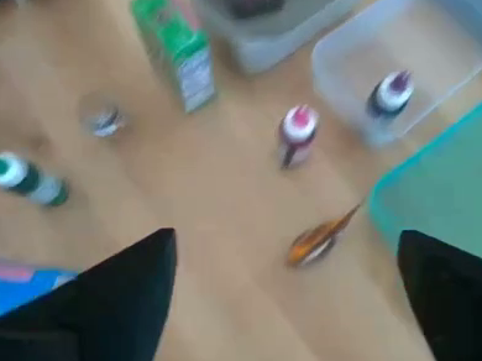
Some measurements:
What's the lateral misalignment of the red-capped bottle at (295, 135) relative to the jaws, in metres?
Answer:
Right by 0.026 m
How far do the fingertips need to slide left or right to match up with the orange taco-mix packet at (320, 240), in metres?
Answer:
Right by 0.052 m
